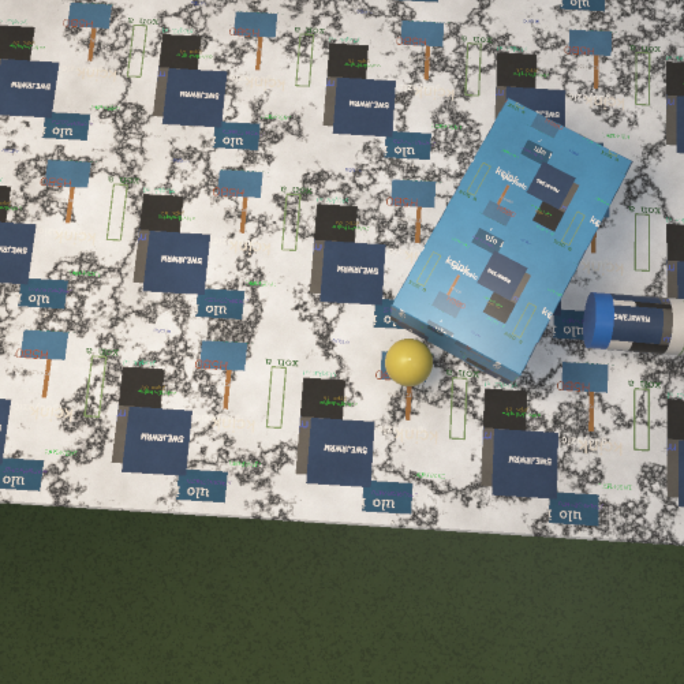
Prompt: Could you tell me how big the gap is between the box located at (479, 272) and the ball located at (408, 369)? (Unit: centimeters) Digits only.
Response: 0.6

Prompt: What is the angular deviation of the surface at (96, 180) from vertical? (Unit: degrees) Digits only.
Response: 90

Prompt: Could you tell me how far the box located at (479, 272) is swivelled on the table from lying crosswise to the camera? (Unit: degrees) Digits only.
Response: 61

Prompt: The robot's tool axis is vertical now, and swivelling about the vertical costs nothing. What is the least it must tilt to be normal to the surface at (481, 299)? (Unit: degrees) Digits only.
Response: 0

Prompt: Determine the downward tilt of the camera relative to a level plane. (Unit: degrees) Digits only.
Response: 81

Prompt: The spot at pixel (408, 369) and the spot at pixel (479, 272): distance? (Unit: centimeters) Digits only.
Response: 10.0

